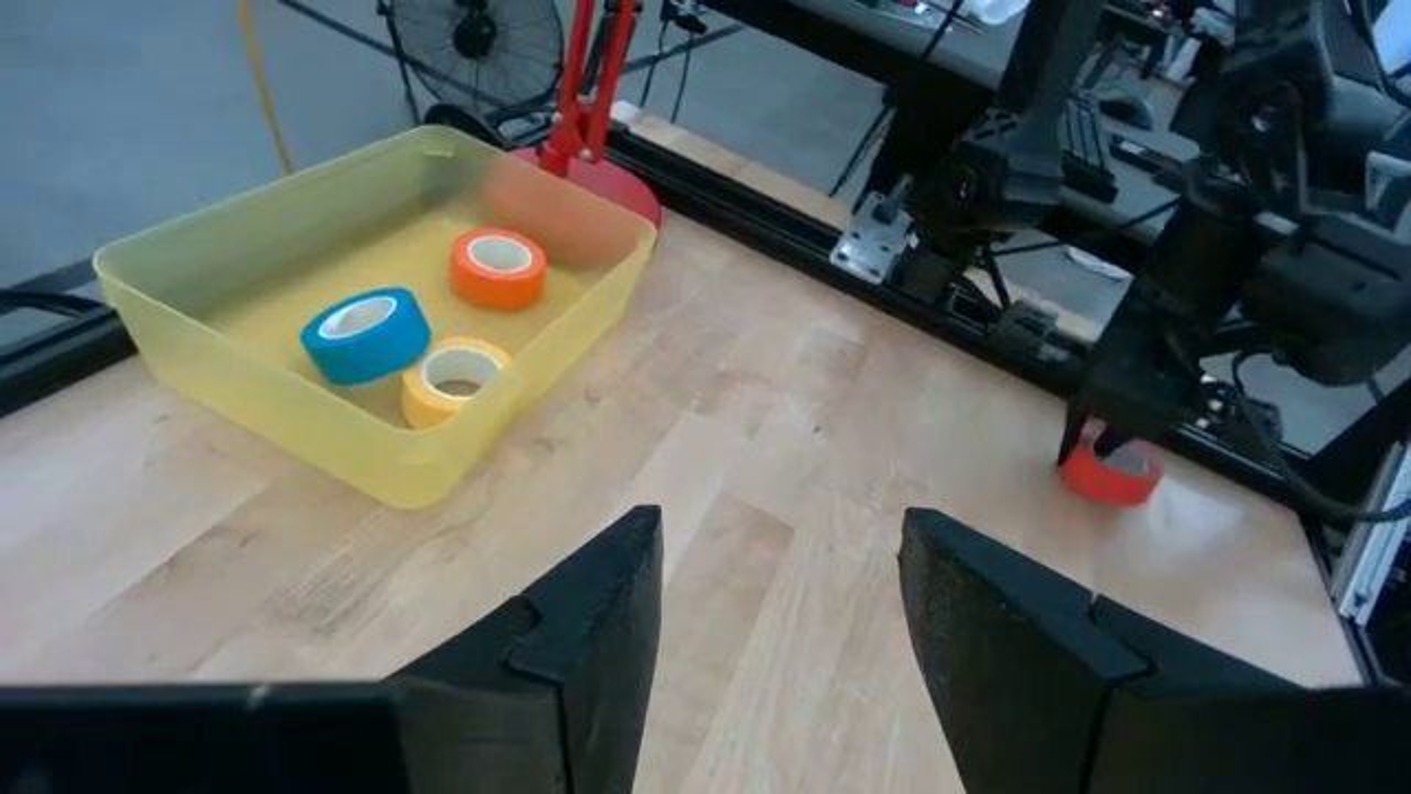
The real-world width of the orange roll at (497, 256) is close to 6.0cm.
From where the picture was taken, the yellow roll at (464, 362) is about 40.7cm away.
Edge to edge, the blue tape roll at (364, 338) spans 5.9cm.
